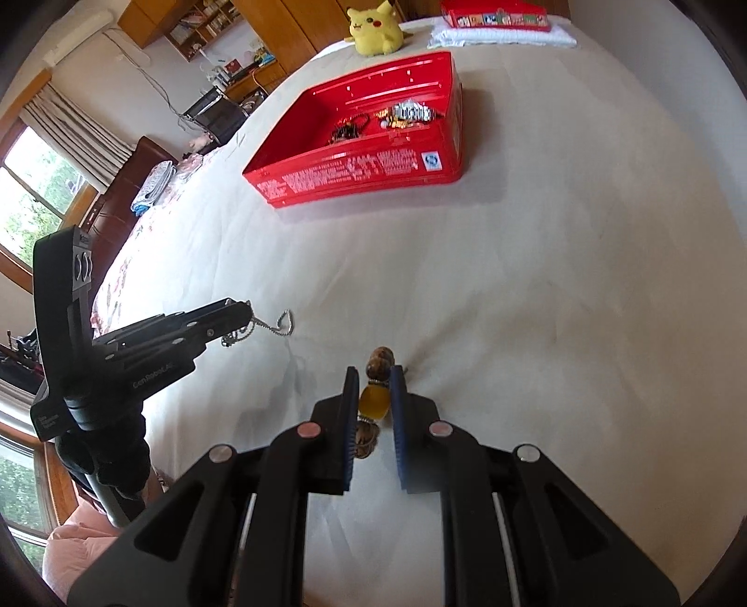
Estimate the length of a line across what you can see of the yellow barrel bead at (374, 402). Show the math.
True size ≈ 1.5 cm
Opposite edges: (368, 418), (381, 386)
Size in pixels = √((381 − 368)² + (418 − 386)²) = 35 px
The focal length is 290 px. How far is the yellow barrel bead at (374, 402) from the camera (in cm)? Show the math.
Distance = focal length × true size / size in pixels = 290 × 1.5 / 35 = 12.4 cm
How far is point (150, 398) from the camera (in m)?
0.311
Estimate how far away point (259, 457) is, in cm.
6.8
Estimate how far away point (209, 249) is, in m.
0.381
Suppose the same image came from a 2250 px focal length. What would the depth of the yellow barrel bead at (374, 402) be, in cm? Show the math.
Distance = focal length × true size / size in pixels = 2250 × 1.5 / 35 = 96.4 cm
